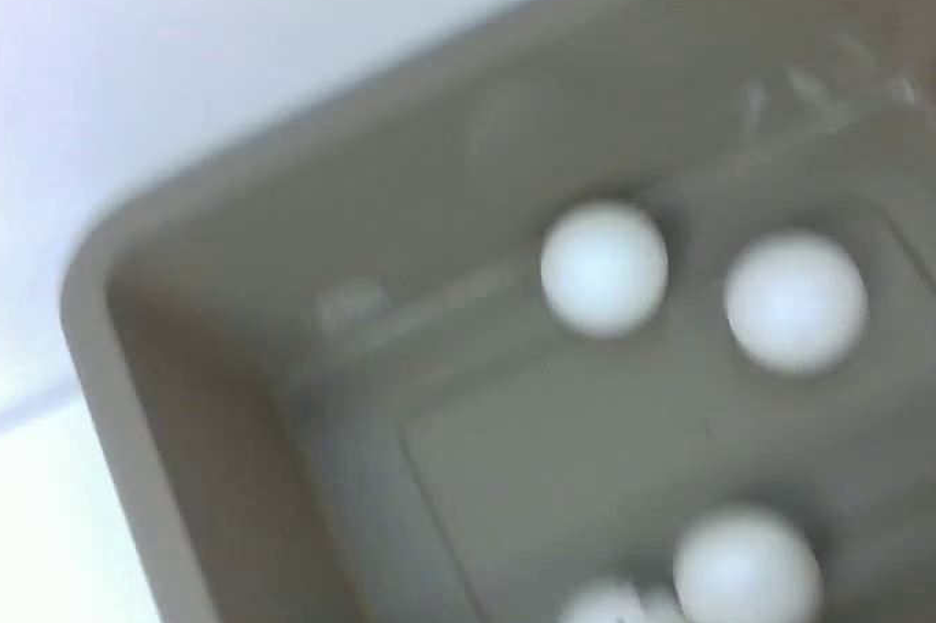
the plain ball seen at (603, 253) grip opening (cm):
4.0
